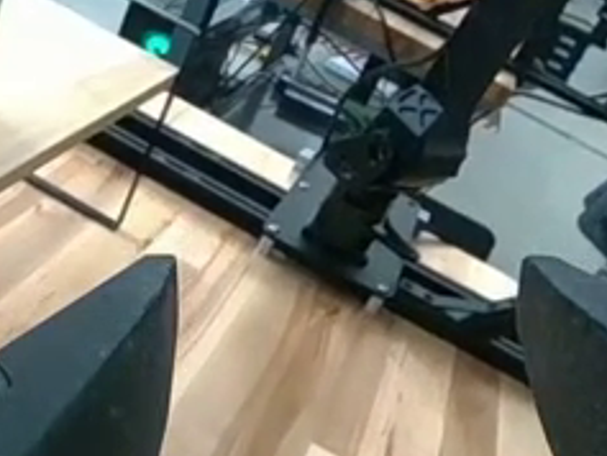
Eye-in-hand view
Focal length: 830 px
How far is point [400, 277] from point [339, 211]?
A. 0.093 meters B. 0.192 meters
A.

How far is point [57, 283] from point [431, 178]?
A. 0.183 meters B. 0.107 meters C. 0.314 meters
C.

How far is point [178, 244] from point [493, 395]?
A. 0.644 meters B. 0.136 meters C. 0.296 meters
C.

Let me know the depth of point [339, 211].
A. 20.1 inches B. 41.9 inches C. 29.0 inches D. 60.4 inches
C.

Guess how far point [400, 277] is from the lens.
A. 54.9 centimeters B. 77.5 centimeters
B.

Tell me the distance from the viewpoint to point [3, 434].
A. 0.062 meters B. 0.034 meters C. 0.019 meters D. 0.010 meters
A.

